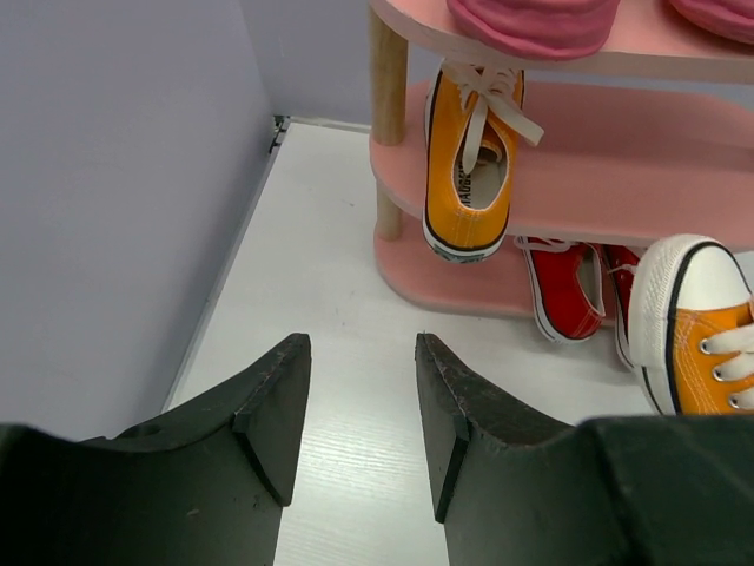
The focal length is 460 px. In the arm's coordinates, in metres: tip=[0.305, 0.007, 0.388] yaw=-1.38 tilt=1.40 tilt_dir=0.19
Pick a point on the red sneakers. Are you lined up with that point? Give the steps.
Red sneakers: pixel (574, 289)
Spot straight below the gripper: (378, 484)
Error right in the picture ≈ 0.210 m
Error up in the picture ≈ 0.179 m
Picture right, in the arm's axes = (cos(yaw), sin(yaw)) = (cos(-1.38), sin(-1.38)) = (0.190, -0.982)
Picture up, in the arm's axes = (-sin(yaw), cos(yaw)) = (0.982, 0.190)
Move = error right · picture right + error up · picture up = 0.210 · (0.190, -0.982) + 0.179 · (0.982, 0.190) = (0.216, -0.172) m
Target = tip + move = (0.305, 0.007) + (0.216, -0.172) = (0.521, -0.165) m
Distance to move = √(0.216² + (-0.172)²) = 0.276 m
Lined up (within 0.02 m)? 0.276 ≥ 0.02, so no
